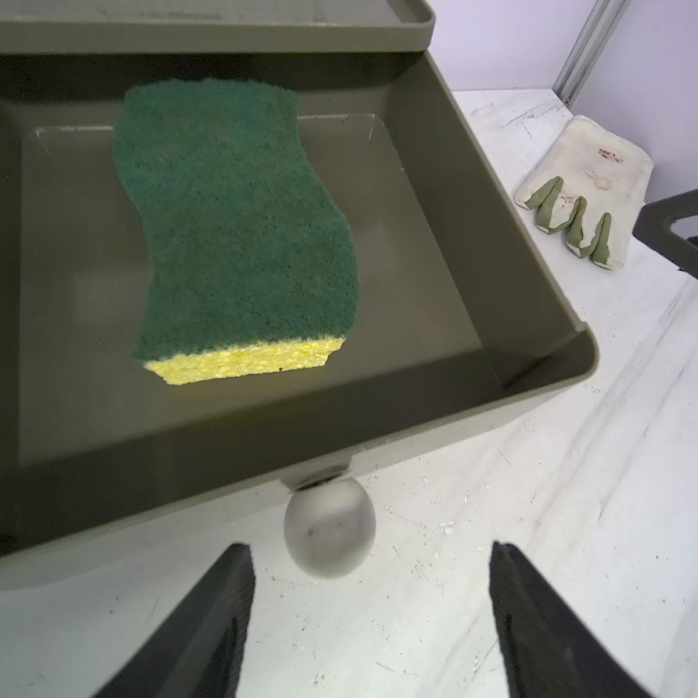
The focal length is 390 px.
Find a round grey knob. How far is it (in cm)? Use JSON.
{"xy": [329, 515], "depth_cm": 11.5}
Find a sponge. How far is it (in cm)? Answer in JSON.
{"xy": [252, 303], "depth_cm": 12.6}
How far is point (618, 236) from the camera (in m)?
0.469
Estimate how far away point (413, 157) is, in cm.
21.7
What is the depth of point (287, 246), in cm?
13.7
